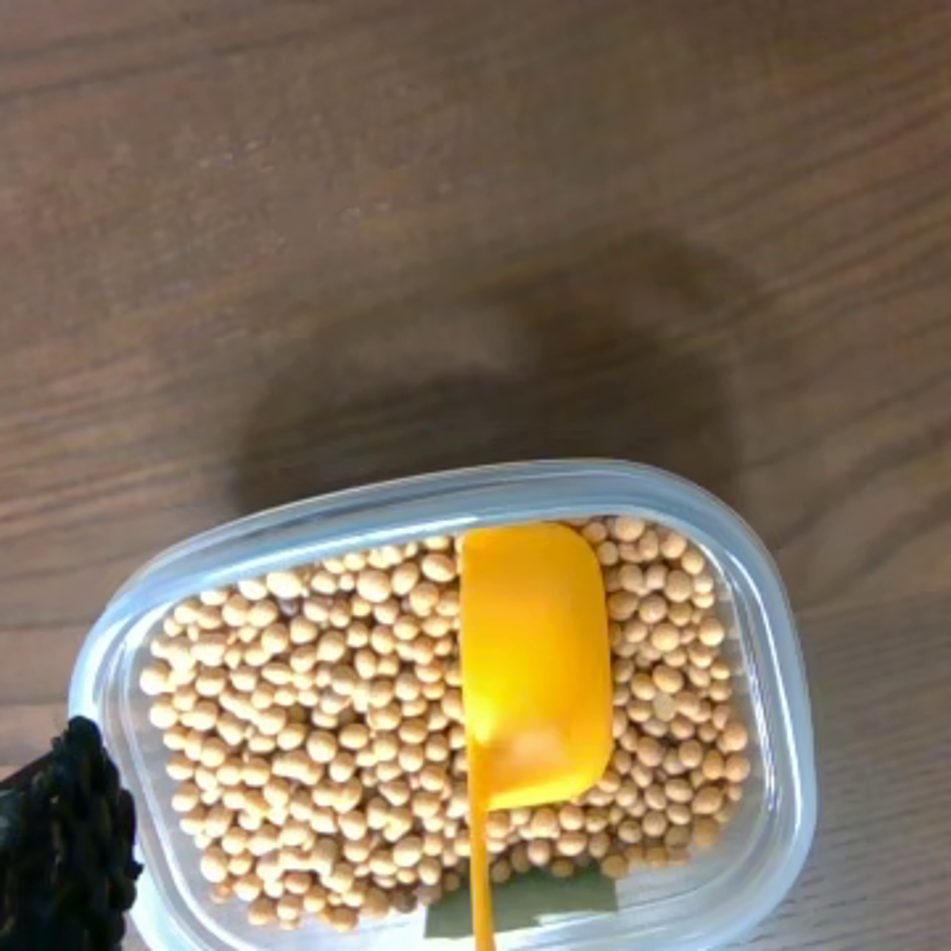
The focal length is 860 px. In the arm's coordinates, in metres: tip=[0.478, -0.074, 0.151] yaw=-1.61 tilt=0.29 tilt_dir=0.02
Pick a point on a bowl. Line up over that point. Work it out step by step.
Bowl: at (690, 907)
Where the gripper would land: (530, 568)
Offset right in the image ≈ 0.038 m
Offset up in the image ≈ -0.081 m
Image right, in the arm's axes = (cos(yaw), sin(yaw)) = (cos(-1.61), sin(-1.61)) = (-0.039, -0.999)
Image up, in the arm's axes = (-sin(yaw), cos(yaw)) = (0.999, -0.039)
Move = offset right × image right + offset up × image up = 0.038 × (-0.039, -0.999) + (-0.081) × (0.999, -0.039) = (-0.082, -0.035) m
New position = tip + move = (0.478, -0.074) + (-0.082, -0.035) = (0.396, -0.109) m
Distance to move = √((-0.082)² + (-0.035)²) = 0.089 m
Already lined up (within 0.02 m)? 0.089 ≥ 0.02, so no
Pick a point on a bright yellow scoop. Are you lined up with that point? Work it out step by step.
Bright yellow scoop: at (532, 632)
Where the gripper would land: (530, 568)
Offset right in the image ≈ 0.001 m
Offset up in the image ≈ -0.014 m
Image right, in the arm's axes = (cos(yaw), sin(yaw)) = (cos(-1.61), sin(-1.61)) = (-0.039, -0.999)
Image up, in the arm's axes = (-sin(yaw), cos(yaw)) = (0.999, -0.039)
Move = offset right × image right + offset up × image up = 0.001 × (-0.039, -0.999) + (-0.014) × (0.999, -0.039) = (-0.014, 0.000) m
New position = tip + move = (0.478, -0.074) + (-0.014, 0.000) = (0.464, -0.074) m
Distance to move = √((-0.014)² + 0.000²) = 0.014 m
Lined up (within 0.02 m)? 0.014 < 0.02, so yes
